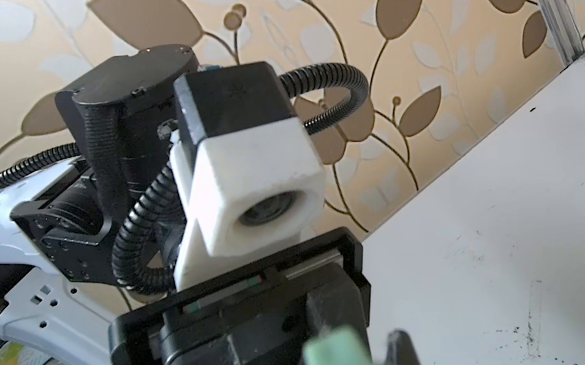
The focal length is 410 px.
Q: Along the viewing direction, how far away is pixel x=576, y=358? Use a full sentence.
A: Looking through the camera, pixel x=576, y=358 is about 37.7 cm away.
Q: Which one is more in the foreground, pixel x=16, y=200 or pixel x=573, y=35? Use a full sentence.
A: Out of pixel x=16, y=200 and pixel x=573, y=35, closest to the camera is pixel x=16, y=200.
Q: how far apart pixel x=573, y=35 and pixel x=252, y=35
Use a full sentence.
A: The actual distance between pixel x=573, y=35 and pixel x=252, y=35 is close to 61.4 cm.
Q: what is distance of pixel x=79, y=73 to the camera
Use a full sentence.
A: Along the camera's viewing axis, pixel x=79, y=73 is 65.6 cm out.
